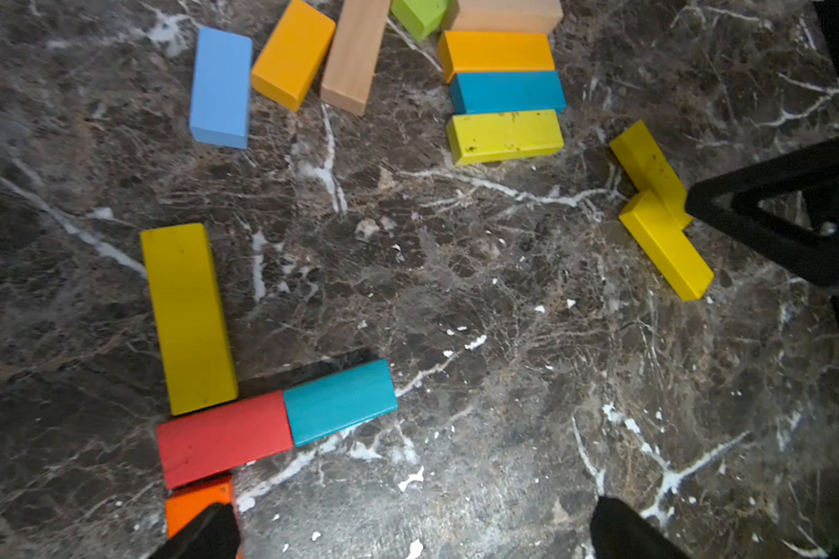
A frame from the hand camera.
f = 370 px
jaw tip to the teal block near (336,402) distance (cm)	12
fingertip line-up move for the long yellow block near (649,220) (cm)	right 20, then up 1
the red block near (213,441) L/R of the jaws	left
gripper advance to level with the red block near (213,441) (cm)	7
